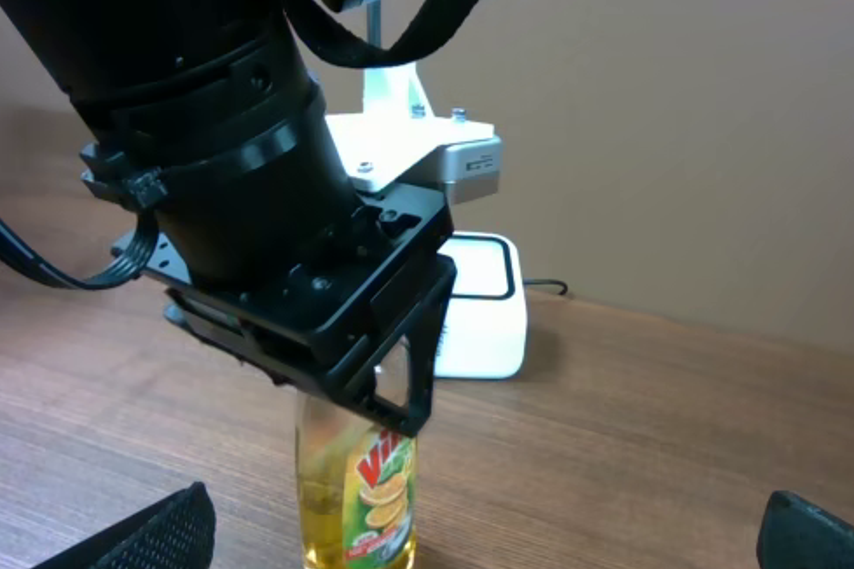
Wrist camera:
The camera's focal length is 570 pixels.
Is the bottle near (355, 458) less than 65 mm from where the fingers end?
Nope.
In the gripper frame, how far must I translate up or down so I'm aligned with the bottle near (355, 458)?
Down 82 mm.
